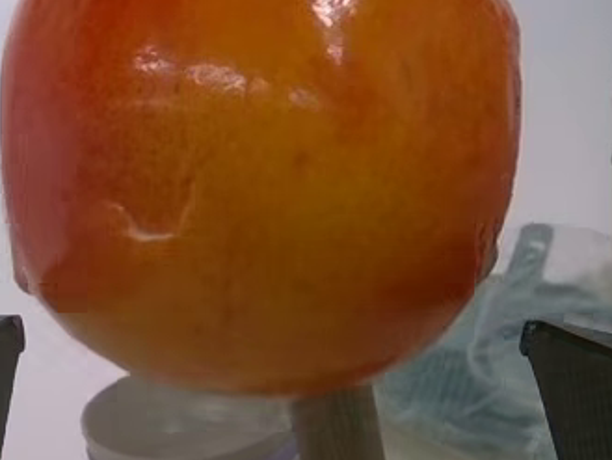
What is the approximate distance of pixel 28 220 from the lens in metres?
0.09

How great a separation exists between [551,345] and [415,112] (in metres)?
0.04

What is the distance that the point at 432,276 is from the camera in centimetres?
9.7

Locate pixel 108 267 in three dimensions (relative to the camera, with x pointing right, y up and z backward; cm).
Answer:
(-2.4, -0.4, -8.6)

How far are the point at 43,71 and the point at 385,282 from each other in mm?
49

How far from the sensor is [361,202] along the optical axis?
0.09 meters

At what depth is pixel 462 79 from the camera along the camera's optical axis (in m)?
0.09

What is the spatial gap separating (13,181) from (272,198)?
0.04m

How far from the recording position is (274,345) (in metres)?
0.09

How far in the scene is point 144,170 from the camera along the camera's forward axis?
8.3cm

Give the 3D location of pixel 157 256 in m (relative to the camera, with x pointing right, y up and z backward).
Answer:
(-0.017, -0.003, -0.085)

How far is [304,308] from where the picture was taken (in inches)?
3.49

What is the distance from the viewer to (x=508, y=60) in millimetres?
102

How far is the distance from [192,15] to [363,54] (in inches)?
0.78

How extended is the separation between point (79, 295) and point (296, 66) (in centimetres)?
3.8

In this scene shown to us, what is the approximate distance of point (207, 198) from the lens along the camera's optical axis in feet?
0.27

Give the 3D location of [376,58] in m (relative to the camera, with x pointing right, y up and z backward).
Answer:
(0.008, 0.019, -0.087)

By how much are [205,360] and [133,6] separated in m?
0.04
